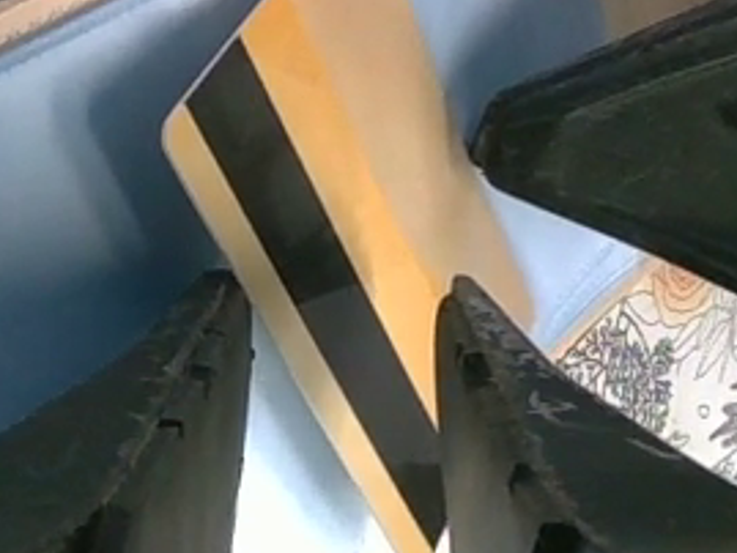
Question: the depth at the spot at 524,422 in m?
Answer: 0.096 meters.

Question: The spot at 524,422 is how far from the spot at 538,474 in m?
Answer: 0.011 meters.

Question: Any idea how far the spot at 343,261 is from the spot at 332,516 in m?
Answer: 0.046 meters.

